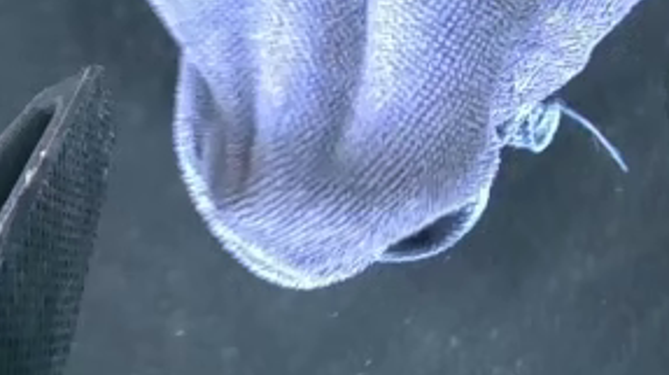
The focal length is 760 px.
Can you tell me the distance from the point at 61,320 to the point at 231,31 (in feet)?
0.16

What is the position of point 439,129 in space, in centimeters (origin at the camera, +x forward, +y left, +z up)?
(11.7, -1.6, 0.9)

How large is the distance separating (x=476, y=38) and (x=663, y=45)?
8.6 cm

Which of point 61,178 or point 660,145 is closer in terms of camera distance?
point 61,178

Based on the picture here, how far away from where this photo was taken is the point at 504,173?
183 mm

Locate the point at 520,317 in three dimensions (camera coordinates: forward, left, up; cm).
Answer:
(19.6, -4.7, -3.3)

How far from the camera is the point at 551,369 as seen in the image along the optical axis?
20.1 centimetres

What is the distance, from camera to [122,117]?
0.17m

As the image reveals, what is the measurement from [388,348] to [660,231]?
75 mm

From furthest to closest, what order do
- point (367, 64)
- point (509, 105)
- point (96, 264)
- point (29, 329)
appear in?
point (96, 264)
point (509, 105)
point (367, 64)
point (29, 329)

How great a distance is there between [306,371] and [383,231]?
0.08 meters

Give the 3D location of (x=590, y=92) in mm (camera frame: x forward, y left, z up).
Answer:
(178, -61, 23)

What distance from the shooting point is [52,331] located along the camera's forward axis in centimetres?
9.7

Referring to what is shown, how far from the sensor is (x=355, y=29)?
0.12 meters

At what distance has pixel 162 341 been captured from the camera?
0.622ft

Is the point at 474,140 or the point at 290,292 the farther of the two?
the point at 290,292

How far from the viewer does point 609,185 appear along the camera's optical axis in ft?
0.61

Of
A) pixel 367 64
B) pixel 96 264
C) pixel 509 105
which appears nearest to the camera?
pixel 367 64

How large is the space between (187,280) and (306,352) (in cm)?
3.5

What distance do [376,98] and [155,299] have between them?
0.10 m

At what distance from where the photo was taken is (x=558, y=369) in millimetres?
201

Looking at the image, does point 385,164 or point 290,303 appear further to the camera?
point 290,303

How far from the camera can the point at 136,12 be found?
0.530 feet
